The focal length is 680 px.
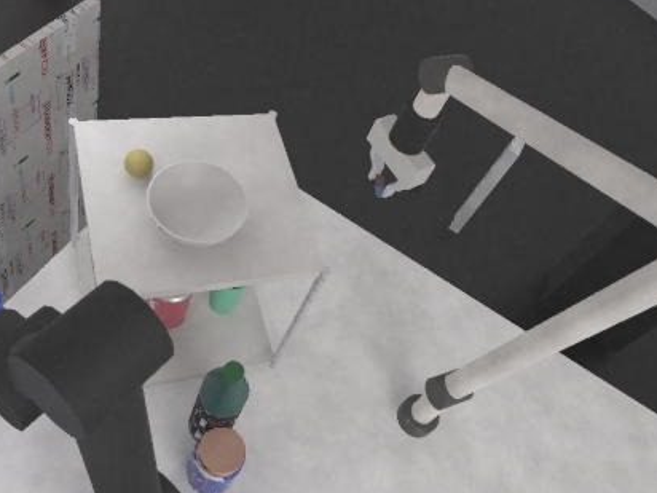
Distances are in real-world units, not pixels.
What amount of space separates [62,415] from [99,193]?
1.323ft

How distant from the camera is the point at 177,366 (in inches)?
44.67

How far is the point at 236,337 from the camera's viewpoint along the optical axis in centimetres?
119.3

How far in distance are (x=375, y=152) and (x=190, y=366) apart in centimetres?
46.9

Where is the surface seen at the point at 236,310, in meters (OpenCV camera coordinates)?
(-0.164, 0.114, 1.221)

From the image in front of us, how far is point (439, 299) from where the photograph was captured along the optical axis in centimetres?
138.6

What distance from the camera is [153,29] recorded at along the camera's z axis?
2.482 meters

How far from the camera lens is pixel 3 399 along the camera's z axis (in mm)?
700

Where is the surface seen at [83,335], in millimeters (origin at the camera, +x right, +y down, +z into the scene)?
(-201, 73, 558)

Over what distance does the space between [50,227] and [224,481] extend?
3.370 ft

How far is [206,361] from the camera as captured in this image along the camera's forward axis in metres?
1.154

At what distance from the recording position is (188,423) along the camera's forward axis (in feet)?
3.601

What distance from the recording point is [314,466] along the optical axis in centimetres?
113.1

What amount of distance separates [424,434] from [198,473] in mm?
408
